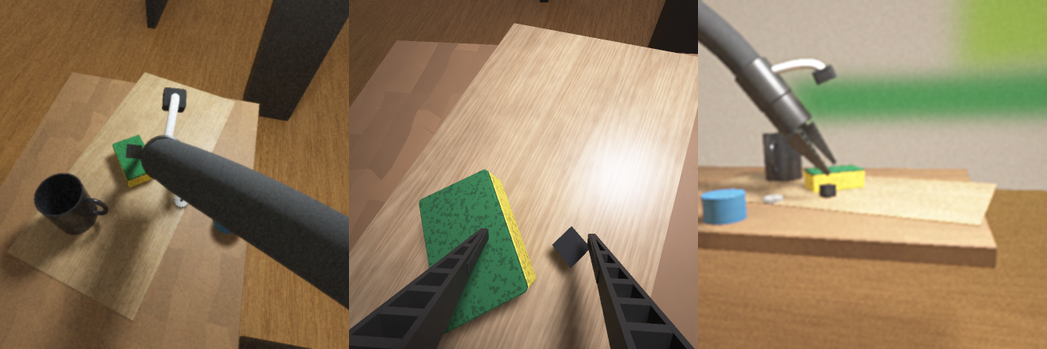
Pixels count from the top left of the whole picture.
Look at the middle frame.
how far in front of the tool tip is the block at (571, 246), along the approach
Tell me briefly. Answer: 1.3 cm more.
Move the jaws to point at the block at (571, 246): how far each way? Tell me briefly. Answer: The move is 2.7 cm to the right and 1.9 cm down.
